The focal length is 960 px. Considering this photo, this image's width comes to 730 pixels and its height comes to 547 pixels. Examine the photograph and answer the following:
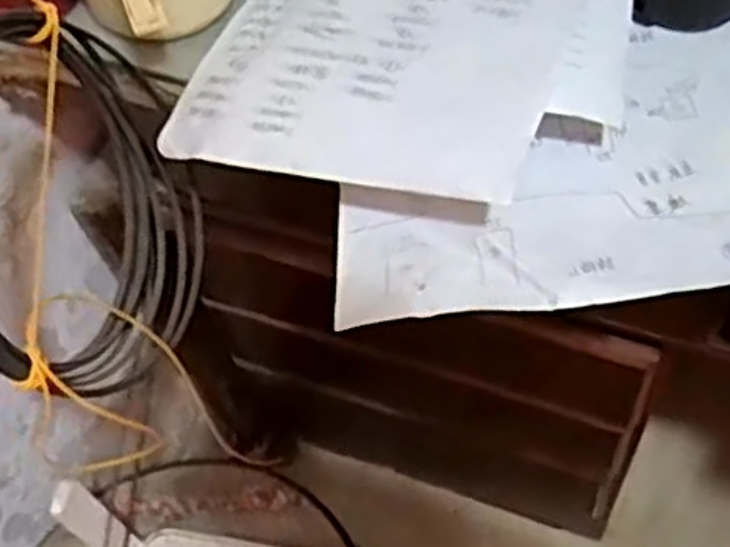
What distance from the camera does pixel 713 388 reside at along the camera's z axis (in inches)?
44.49

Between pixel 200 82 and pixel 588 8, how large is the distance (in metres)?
0.21

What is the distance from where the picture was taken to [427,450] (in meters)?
1.15

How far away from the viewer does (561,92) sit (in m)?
0.43

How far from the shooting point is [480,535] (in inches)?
46.54

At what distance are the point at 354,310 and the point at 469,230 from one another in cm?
6.8

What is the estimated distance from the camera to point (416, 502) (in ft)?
3.89

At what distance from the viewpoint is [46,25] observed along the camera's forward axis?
0.47 meters

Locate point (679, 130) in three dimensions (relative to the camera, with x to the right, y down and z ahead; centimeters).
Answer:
(15.8, -7.2, 46.7)

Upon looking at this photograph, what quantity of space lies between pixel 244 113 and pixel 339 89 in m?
0.05

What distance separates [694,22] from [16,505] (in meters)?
0.64

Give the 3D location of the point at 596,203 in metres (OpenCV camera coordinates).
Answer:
(0.112, -0.034, 0.455)

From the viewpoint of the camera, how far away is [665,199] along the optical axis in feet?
1.48

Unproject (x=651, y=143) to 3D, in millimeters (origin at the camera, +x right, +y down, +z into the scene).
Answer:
(143, -65, 466)

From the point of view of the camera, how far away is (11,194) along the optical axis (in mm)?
691

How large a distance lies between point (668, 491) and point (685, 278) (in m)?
0.79

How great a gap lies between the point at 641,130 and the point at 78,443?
59.7 centimetres

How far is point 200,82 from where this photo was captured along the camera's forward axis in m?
0.52
